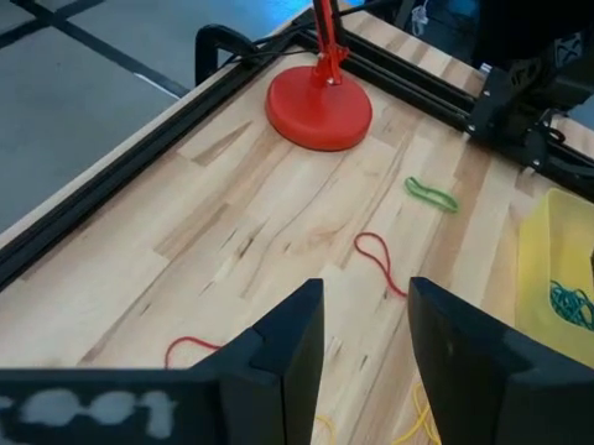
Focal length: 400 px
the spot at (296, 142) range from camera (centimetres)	52.6
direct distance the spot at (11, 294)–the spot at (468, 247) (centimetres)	47.5
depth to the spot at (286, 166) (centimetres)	50.5
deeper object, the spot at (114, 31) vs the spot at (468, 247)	spot at (114, 31)
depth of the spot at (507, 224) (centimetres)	51.5
